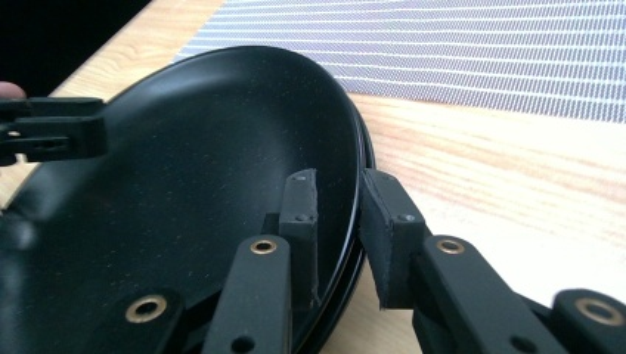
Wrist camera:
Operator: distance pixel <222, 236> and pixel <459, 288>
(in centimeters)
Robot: Roughly 14 cm.
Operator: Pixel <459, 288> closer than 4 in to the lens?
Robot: Yes.
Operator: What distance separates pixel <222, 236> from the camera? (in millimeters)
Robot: Roughly 177 mm.
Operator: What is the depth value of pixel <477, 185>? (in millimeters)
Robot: Roughly 151 mm.
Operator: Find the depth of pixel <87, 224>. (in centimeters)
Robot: Roughly 20 cm.
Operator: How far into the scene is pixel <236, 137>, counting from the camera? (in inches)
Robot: Roughly 8 in.
